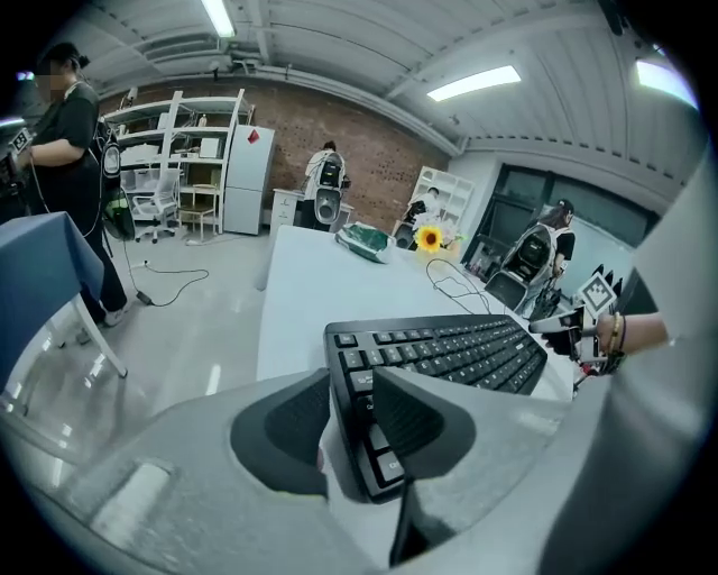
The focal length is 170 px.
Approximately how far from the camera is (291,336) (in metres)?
0.169

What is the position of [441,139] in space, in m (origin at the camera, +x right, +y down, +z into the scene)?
(1.671, -2.774, 2.455)

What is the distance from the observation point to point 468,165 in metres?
2.659

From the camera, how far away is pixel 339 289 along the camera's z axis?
276mm

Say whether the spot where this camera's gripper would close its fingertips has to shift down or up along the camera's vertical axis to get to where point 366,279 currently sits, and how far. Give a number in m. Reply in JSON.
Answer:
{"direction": "up", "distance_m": 0.064}

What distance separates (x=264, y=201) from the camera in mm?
2438

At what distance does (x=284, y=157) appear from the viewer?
2.326m

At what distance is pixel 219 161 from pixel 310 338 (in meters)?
2.798

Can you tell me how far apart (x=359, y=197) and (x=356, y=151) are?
2.797 feet

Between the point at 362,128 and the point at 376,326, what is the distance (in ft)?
11.669

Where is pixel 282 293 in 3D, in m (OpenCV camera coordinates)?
(-0.098, 0.013, 0.221)

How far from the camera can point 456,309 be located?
35.9cm

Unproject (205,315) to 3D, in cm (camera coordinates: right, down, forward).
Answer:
(-106.2, 21.9, 98.1)

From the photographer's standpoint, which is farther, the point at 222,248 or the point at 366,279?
the point at 222,248

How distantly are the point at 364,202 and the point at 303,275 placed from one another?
10.827 ft

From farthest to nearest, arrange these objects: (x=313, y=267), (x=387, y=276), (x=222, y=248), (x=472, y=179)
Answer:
(x=472, y=179)
(x=222, y=248)
(x=387, y=276)
(x=313, y=267)

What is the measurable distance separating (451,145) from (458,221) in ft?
5.226

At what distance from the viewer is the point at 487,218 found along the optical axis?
8.713 feet

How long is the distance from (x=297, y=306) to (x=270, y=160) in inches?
112.89

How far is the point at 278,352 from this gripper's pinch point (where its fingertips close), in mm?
90

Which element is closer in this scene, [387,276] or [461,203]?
[387,276]

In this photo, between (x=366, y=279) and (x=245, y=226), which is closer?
(x=366, y=279)

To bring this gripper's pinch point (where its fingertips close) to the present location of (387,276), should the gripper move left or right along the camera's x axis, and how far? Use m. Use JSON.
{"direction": "right", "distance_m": 0.067}

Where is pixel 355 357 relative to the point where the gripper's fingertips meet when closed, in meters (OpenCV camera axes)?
(-0.007, 0.012, 0.034)

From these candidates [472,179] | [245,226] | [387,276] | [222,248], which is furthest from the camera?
[472,179]

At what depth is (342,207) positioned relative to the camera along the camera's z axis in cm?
256.3

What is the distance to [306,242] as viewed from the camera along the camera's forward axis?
0.417 meters
